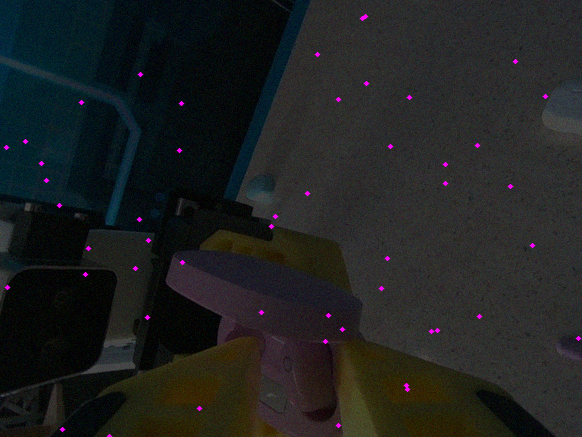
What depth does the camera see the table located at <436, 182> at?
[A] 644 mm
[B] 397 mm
B
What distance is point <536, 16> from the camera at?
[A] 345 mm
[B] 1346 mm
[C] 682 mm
A
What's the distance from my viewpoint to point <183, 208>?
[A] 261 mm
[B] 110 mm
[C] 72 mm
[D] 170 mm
D
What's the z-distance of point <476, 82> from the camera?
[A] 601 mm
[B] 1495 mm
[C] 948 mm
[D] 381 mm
D
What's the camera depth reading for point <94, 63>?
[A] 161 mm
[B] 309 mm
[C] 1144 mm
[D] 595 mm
D
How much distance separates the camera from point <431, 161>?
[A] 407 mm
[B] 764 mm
A
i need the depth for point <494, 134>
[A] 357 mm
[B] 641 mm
A
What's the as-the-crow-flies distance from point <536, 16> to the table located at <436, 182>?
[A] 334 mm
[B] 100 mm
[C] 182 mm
C
